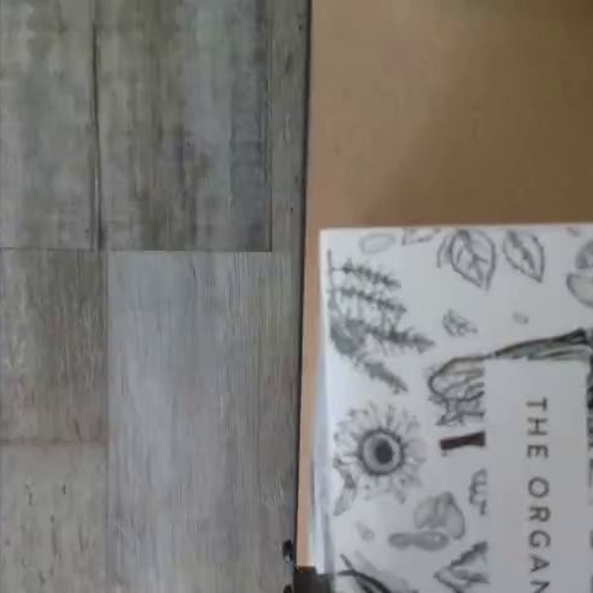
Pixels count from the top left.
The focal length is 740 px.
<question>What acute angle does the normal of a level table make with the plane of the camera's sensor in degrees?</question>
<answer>88°.</answer>
